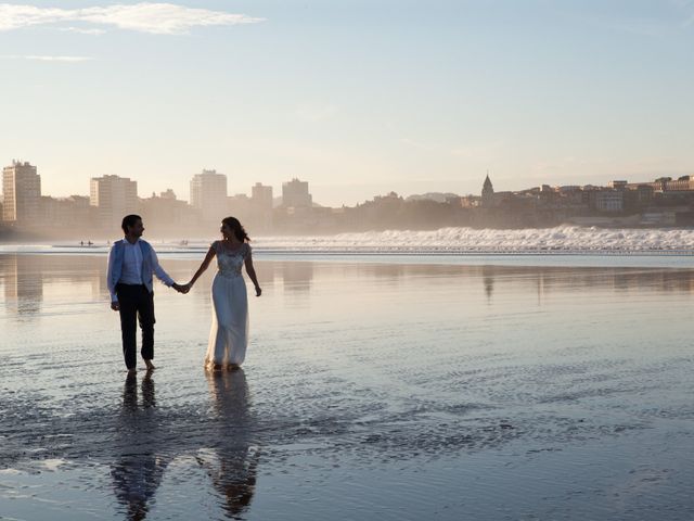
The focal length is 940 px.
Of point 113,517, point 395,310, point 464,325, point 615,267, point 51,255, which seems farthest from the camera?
point 51,255

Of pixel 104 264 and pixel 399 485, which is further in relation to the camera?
pixel 104 264

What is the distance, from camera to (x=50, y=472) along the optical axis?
6129 mm

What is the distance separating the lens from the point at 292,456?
6566mm

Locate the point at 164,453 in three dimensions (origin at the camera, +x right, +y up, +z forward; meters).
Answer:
(-1.29, -1.36, 6.64)

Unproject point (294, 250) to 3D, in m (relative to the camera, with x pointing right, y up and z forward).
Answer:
(-3.83, 0.75, 68.69)

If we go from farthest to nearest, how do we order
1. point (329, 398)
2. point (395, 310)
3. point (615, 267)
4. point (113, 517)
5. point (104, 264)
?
point (104, 264)
point (615, 267)
point (395, 310)
point (329, 398)
point (113, 517)

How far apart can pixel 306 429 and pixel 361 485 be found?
1.68m

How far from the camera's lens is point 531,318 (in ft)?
51.8

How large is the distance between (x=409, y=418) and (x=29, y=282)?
2327cm

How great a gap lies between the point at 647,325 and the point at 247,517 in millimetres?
10743

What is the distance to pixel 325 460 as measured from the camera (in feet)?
21.1

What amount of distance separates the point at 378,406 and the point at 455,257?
133 feet

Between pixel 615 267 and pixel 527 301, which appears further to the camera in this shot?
pixel 615 267

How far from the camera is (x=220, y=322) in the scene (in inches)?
439

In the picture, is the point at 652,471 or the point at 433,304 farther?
the point at 433,304

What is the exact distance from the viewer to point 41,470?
618 centimetres

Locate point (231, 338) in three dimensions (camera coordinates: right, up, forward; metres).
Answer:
(-1.34, -0.90, 10.95)

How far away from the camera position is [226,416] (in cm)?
798

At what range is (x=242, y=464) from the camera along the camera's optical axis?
250 inches

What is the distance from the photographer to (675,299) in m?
19.5

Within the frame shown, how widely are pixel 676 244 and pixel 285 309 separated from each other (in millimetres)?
45731

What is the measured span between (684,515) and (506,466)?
4.38 feet
